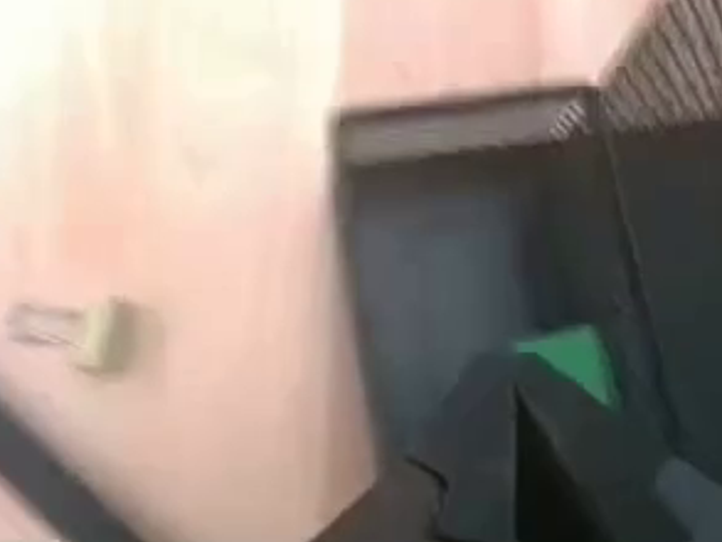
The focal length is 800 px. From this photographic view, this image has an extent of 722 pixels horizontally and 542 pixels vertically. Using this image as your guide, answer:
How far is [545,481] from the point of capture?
7.7cm

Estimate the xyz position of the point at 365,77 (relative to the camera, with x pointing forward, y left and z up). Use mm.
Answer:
(194, -2, 47)

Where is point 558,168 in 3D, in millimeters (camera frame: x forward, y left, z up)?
(177, -45, 23)

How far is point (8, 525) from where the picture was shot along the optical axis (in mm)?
170

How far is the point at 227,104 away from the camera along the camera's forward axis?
0.627ft

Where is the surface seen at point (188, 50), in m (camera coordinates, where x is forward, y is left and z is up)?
(0.194, 0.041, 0.053)

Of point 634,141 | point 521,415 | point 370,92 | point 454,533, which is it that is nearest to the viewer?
point 454,533

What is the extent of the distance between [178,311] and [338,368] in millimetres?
38

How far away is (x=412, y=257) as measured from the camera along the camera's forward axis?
178 millimetres

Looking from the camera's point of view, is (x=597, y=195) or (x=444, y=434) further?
(x=597, y=195)

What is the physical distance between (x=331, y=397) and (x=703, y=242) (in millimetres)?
88

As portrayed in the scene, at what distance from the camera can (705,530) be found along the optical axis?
5.9cm

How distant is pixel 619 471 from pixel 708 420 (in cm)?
10.8

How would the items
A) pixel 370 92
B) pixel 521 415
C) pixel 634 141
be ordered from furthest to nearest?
pixel 370 92 > pixel 634 141 > pixel 521 415

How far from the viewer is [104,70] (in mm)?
192

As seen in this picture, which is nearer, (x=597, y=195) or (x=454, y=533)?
(x=454, y=533)

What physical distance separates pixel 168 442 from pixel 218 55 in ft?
0.297

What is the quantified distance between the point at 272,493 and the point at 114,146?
86 millimetres

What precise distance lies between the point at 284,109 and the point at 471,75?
0.153ft

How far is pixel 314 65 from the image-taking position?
19.4 centimetres

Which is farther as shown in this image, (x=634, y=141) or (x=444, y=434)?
(x=634, y=141)

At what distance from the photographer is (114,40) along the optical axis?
0.634 ft

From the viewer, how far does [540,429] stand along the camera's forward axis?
0.258 feet
